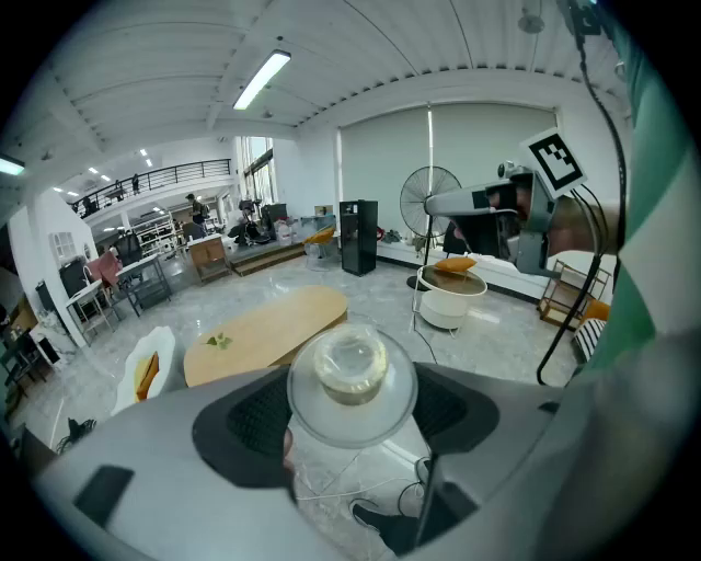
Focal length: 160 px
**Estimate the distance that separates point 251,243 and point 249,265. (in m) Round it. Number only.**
1.2

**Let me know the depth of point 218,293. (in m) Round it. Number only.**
2.3

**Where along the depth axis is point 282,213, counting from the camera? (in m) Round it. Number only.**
4.0

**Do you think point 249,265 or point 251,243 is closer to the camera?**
point 249,265

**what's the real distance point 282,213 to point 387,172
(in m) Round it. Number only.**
2.8

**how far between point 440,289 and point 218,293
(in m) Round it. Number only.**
3.0

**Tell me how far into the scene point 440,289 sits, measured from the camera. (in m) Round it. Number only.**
1.2

